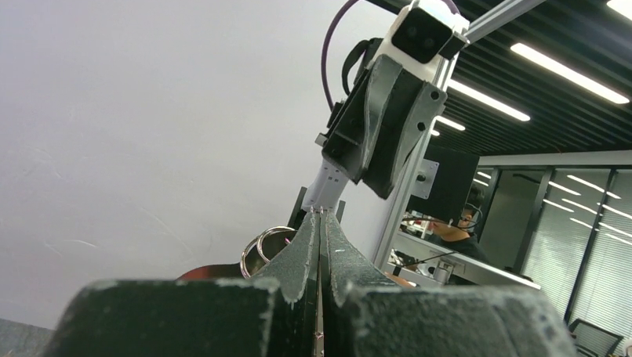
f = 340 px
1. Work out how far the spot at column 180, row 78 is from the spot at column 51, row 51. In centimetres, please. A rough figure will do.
My estimate is 26 cm.
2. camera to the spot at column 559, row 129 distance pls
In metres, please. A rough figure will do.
3.75 m, roughly.
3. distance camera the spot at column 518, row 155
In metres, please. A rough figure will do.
Looks like 4.70 m.
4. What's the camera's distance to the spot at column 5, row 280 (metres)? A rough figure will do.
Approximately 0.72 m.
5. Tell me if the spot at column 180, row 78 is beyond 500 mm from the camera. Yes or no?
Yes.
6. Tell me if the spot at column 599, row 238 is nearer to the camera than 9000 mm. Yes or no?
Yes.
